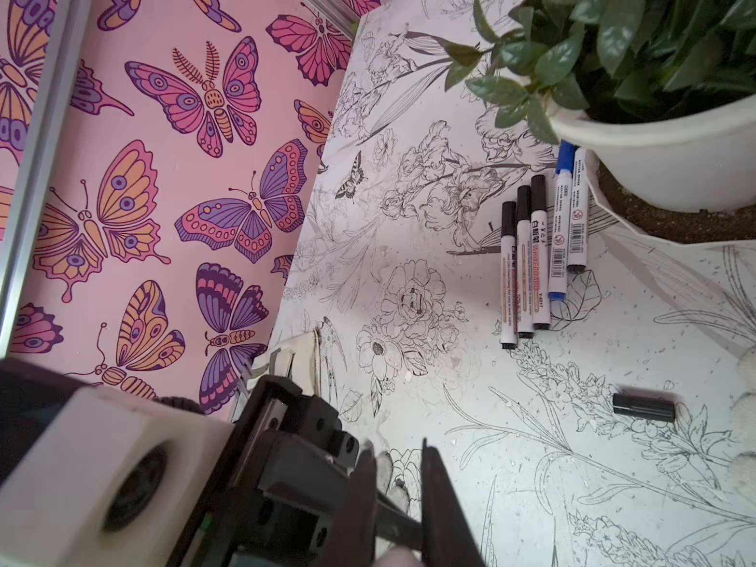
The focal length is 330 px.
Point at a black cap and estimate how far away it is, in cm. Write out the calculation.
Pixel: (538, 182)
Endpoints: (538, 174), (538, 210)
Size in the image = 210 − 174 = 36 px
Actual size ≈ 3.3 cm
Distance = focal length × actual size ÷ size in the image = 330 × 3.3 ÷ 36 = 30.2 cm
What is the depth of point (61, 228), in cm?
50.9
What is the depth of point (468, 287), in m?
0.357
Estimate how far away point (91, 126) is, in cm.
49.9
